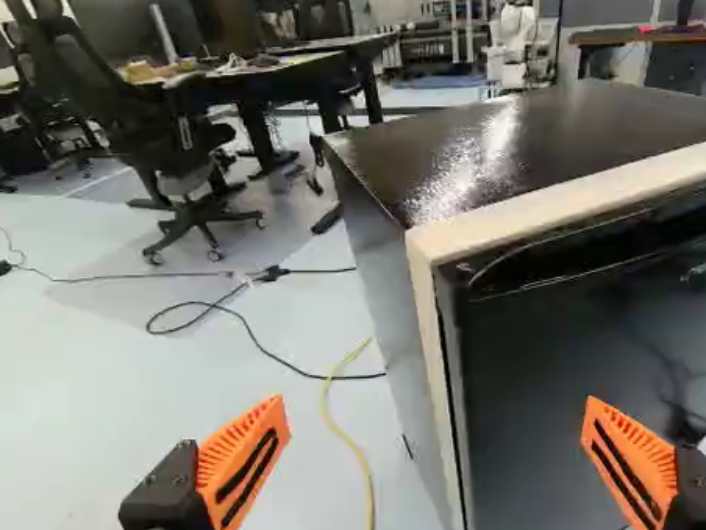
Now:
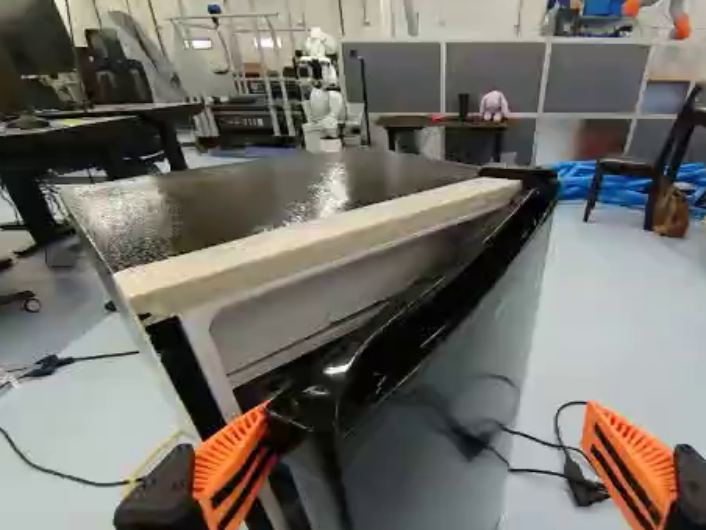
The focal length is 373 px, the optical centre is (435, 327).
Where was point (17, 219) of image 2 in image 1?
[250, 148]
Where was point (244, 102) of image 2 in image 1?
[428, 27]
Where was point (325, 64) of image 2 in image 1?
out of view
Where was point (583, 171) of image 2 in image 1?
out of view
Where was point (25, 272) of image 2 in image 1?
[255, 194]
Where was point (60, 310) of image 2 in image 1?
[280, 228]
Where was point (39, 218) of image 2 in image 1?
[265, 147]
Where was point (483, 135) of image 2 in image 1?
[705, 50]
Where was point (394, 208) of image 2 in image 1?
[671, 166]
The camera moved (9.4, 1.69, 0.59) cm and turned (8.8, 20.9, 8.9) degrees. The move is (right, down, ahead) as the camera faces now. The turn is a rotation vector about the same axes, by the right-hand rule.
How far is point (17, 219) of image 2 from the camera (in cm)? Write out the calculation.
Match in image 1: (250, 148)
Lens distortion: too large to triangulate
Estimated depth ≈ 275.1 cm
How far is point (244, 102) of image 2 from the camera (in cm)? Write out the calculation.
Match in image 1: (428, 27)
Lens distortion: small
With the camera's turn undone = (428, 27) rotated by (-8.8, -20.9, -8.9) degrees = (250, 104)
Disparity in x = 250 - 244 = 6 px, too small to triangulate
Estimated depth ≈ 494.3 cm
